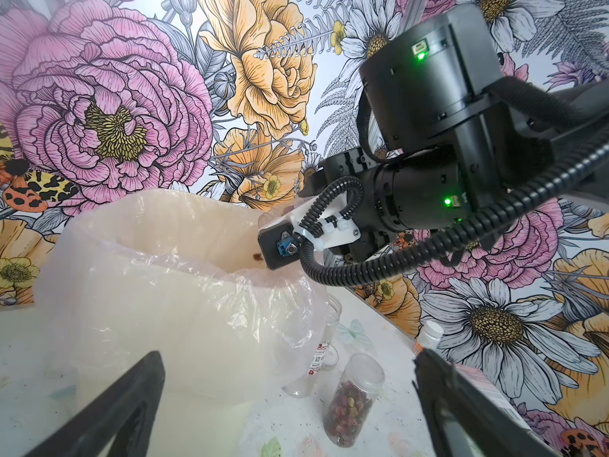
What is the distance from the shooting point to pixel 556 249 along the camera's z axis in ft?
1.98

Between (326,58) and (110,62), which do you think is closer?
(110,62)

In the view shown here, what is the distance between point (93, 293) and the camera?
182 mm

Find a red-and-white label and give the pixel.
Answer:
(318,358)

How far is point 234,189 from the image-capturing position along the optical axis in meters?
0.65

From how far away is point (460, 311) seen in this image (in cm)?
73.2

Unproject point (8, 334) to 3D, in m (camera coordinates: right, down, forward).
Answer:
(-0.444, 0.149, 0.369)

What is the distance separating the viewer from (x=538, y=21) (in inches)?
24.24

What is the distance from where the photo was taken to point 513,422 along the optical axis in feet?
0.21

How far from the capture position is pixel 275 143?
681mm

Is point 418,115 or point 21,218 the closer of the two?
point 418,115

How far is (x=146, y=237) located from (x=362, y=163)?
27.8 cm

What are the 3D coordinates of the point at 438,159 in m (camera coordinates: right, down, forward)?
(0.091, -0.045, 0.178)

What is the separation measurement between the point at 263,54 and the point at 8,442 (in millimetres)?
698

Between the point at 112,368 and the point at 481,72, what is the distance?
0.33 metres

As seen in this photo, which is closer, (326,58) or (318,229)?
(318,229)

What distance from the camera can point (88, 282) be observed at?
7.16 inches

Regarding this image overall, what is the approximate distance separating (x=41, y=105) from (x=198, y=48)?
10.67 inches
